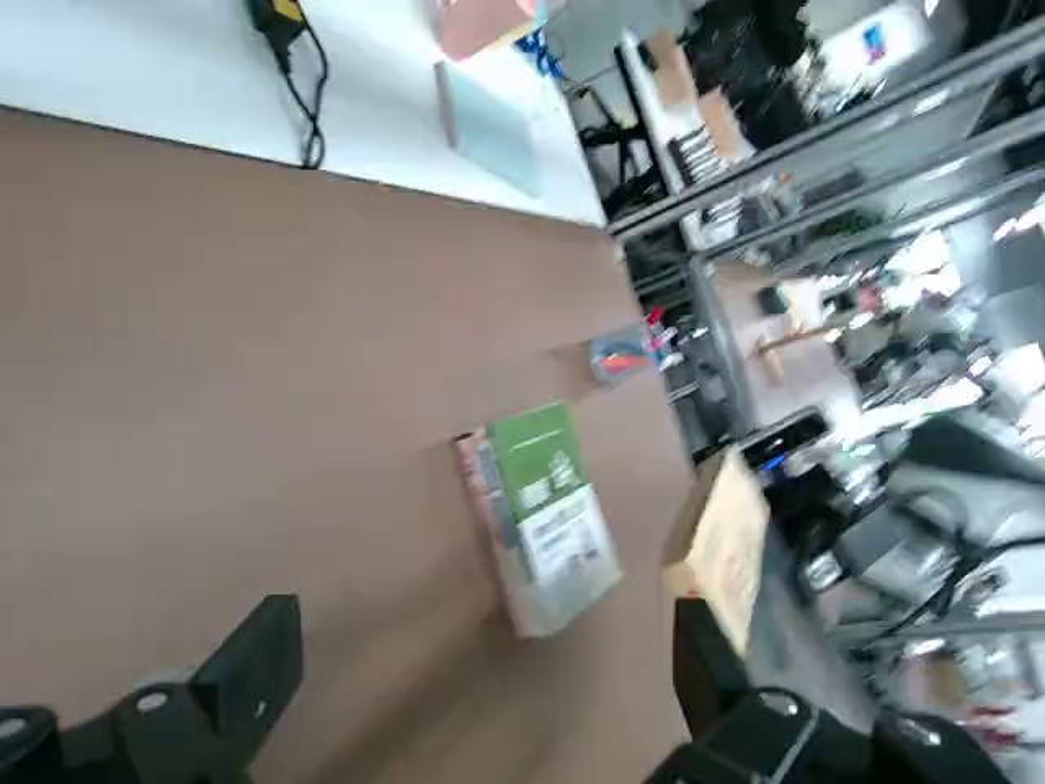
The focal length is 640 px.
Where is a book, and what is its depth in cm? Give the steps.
Location: (531, 489)
Edge pixels: (508, 416), (574, 618)
Size in the image = sqrt((574 - 508)^2 + (618 - 416)^2) = 213 px
Physical size ≈ 24.0 cm
Depth = focal length * physical size / size in the image = 640 * 24.0 / 213 = 72.1 cm
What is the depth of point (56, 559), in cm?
37.1
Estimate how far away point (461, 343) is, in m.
0.765
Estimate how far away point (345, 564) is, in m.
0.539
